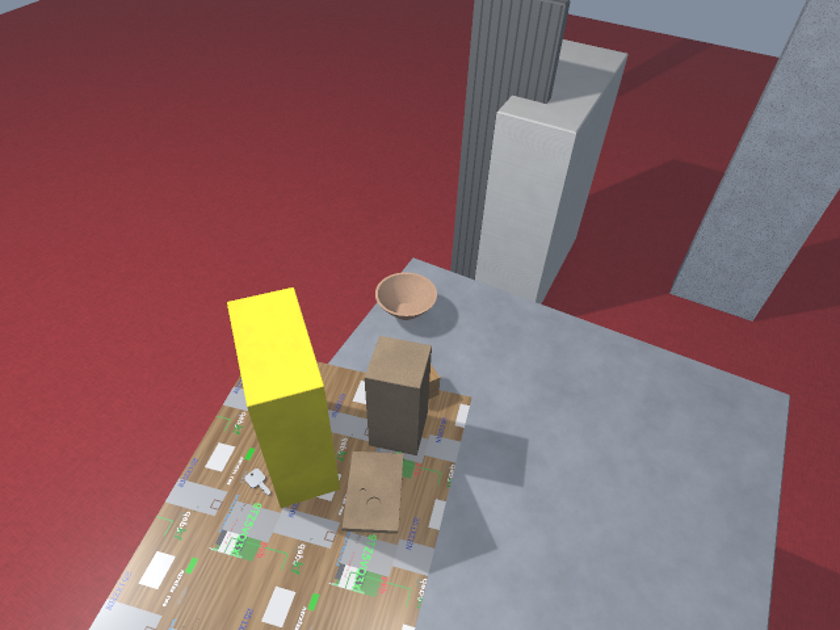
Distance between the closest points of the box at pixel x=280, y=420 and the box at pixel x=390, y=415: 56 mm
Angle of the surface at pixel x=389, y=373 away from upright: 90 degrees
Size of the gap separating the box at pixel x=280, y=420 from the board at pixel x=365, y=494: 10 mm
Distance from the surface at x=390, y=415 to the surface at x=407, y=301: 306 mm
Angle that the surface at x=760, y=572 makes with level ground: 0 degrees
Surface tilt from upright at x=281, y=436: 0 degrees
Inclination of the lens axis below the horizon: 47 degrees
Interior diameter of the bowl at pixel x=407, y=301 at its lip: 96 mm
